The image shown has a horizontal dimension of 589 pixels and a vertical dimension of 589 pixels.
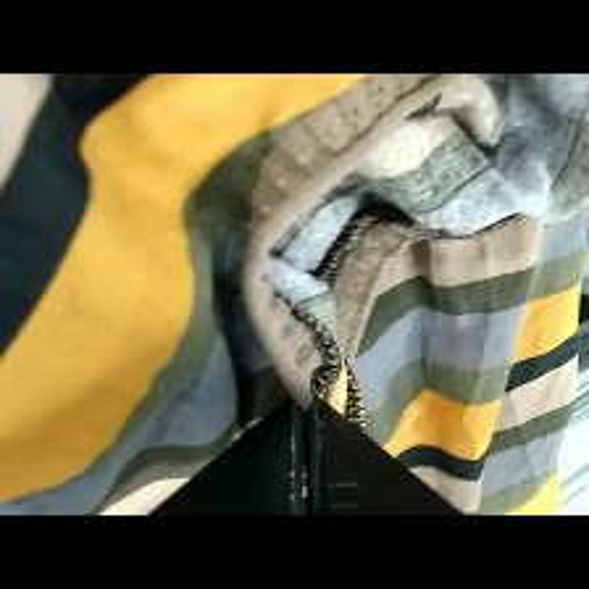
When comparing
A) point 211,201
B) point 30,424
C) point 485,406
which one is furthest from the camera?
point 485,406

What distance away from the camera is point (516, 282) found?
0.778ft

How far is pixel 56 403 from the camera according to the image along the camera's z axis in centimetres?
14.1

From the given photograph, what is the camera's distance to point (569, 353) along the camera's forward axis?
12.38 inches

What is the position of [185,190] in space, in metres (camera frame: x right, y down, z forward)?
(-0.025, -0.032, 0.177)

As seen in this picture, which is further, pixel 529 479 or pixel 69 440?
pixel 529 479

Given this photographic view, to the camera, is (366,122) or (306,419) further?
(366,122)

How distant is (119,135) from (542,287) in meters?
0.211

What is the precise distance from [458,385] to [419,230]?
0.075m

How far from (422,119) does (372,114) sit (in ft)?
0.061

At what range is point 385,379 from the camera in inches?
9.76

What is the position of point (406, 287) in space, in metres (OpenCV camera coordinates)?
(0.050, -0.007, 0.240)

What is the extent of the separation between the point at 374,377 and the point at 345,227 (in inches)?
2.64

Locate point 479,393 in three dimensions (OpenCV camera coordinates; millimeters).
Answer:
(82, 35, 253)

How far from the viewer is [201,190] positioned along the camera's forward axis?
0.180 m

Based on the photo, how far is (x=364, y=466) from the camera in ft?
0.373

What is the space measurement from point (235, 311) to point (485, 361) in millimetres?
110

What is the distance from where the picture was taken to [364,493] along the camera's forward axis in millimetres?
105

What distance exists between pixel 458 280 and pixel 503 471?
13.9 cm

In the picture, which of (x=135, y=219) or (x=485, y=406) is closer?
(x=135, y=219)

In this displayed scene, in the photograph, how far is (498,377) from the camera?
0.253 metres

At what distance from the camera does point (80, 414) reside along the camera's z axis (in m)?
0.153

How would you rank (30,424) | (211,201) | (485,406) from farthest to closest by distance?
(485,406)
(211,201)
(30,424)
